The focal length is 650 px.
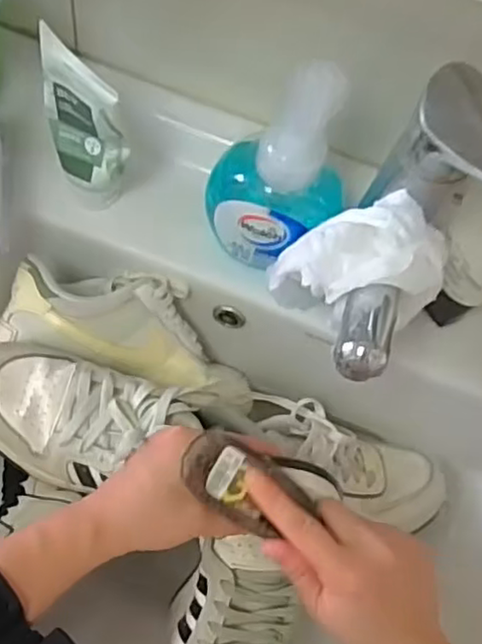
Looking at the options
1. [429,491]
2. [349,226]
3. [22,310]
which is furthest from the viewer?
[429,491]

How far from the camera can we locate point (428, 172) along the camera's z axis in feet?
1.34

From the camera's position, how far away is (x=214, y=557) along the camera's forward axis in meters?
0.41

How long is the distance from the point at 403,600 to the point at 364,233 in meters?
0.21

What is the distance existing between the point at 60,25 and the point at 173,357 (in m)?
0.26

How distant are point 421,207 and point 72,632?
1.395ft

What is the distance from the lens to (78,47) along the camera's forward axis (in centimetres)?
56.2

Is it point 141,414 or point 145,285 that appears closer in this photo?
point 141,414

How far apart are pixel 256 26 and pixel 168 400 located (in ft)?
1.00

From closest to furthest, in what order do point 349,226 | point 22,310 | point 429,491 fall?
1. point 349,226
2. point 22,310
3. point 429,491

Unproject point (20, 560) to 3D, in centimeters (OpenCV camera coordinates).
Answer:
(-11.3, 12.2, 30.3)

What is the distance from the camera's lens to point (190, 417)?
44.2cm

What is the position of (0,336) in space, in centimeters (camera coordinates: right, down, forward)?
(-19.1, 1.2, 50.3)

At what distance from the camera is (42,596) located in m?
0.31

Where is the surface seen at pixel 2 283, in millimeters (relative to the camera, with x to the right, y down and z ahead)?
(-191, -28, 516)

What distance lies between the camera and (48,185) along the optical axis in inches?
22.09

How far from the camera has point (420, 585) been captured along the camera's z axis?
0.37m

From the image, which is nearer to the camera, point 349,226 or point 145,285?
point 349,226

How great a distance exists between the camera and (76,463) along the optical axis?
45.0 centimetres

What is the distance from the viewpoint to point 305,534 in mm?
348

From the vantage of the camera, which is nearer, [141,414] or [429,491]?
[141,414]

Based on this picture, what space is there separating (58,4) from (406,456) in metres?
0.45

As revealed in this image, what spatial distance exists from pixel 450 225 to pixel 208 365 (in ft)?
0.70
